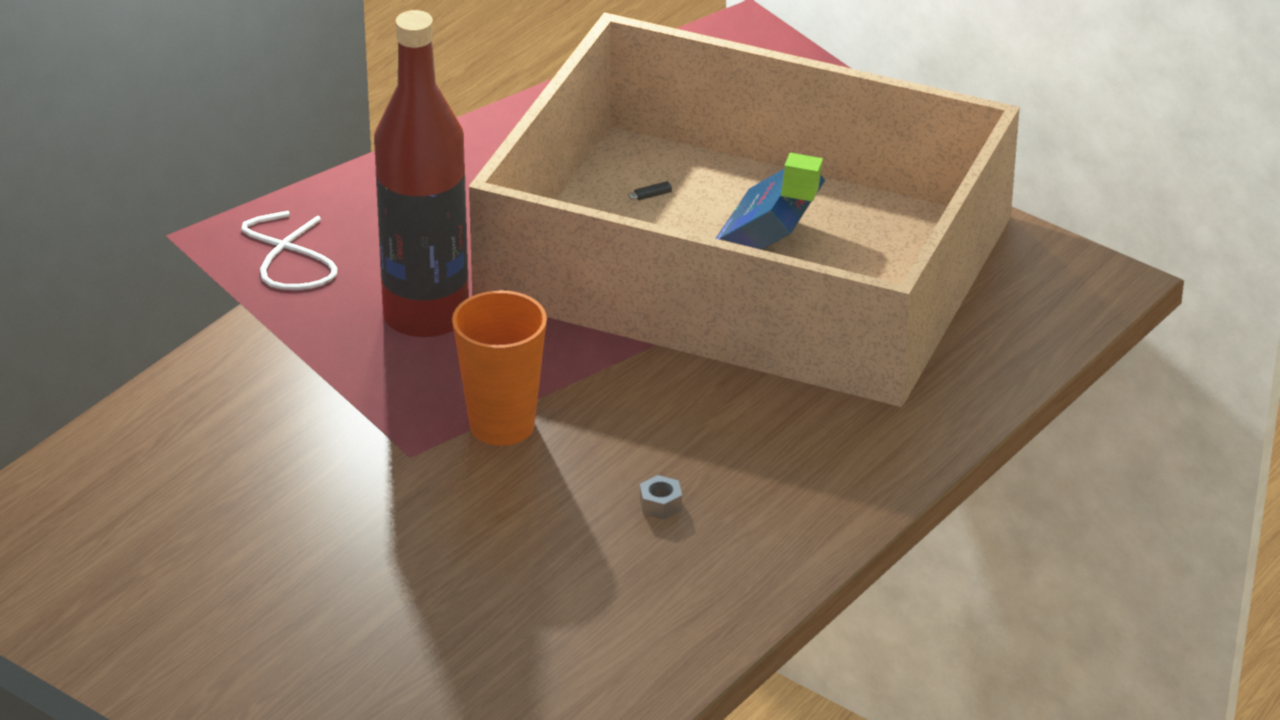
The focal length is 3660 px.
How far back from the lens is the block at (801, 177)? That's 320 cm.
Of the two, the point at (348, 152) and the box at (764, 215), which one is farther back? Farther: the point at (348, 152)
What's the camera depth reading for the cup at (500, 363)? Depth: 300 cm.
Tell me the distance from the viewpoint to the point at (495, 370). The camera is 300 cm from the point at (495, 370).
